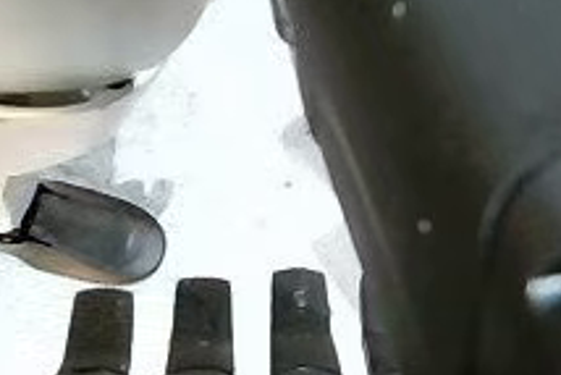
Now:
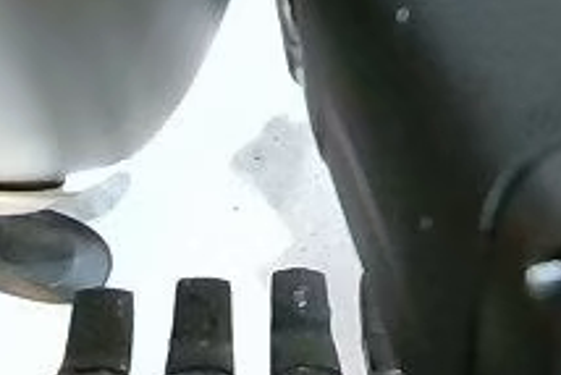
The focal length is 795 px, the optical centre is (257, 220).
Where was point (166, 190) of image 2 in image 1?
[216, 167]
